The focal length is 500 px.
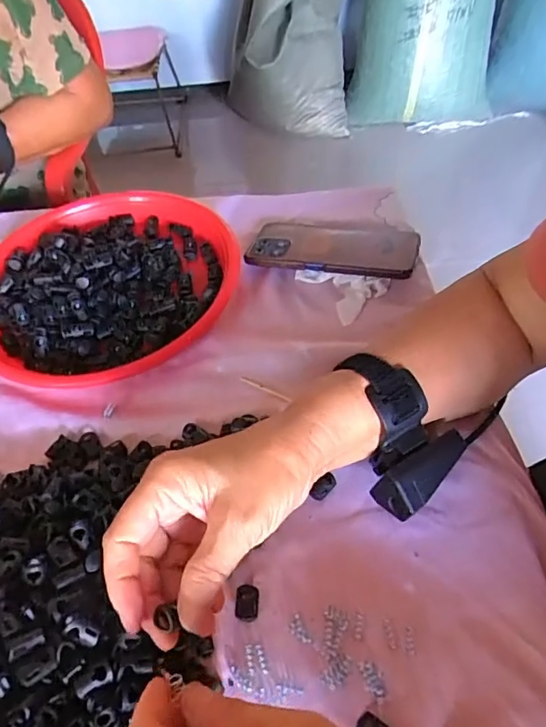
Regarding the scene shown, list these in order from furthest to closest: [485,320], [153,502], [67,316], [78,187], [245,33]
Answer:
[245,33]
[78,187]
[67,316]
[485,320]
[153,502]

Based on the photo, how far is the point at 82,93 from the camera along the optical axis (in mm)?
648

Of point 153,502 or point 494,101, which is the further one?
point 494,101

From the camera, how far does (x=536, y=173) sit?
1604mm

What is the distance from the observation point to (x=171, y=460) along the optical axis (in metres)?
0.265

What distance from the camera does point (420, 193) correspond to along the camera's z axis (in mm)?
1697

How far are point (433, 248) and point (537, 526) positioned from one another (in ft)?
5.123

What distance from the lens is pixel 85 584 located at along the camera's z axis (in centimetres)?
29.5

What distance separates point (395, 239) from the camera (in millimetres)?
491

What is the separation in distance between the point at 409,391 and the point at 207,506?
0.471ft

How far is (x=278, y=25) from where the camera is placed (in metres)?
1.342

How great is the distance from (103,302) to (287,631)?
0.308m

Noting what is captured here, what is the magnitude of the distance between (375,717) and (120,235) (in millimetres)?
456

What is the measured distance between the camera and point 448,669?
0.941ft

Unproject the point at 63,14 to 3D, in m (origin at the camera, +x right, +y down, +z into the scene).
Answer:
(-0.259, -0.431, 0.616)

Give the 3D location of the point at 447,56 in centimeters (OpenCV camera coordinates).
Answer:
(49.1, -86.5, 140.4)

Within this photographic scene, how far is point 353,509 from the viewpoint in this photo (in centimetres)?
34.8

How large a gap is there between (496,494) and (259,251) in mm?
299

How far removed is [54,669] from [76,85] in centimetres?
65.3

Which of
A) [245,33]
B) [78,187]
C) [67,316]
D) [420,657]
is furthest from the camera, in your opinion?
[245,33]

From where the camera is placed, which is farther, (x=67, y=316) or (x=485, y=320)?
(x=67, y=316)

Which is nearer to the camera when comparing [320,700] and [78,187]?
[320,700]

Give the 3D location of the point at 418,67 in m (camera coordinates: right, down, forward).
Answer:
(0.414, -0.847, 1.425)
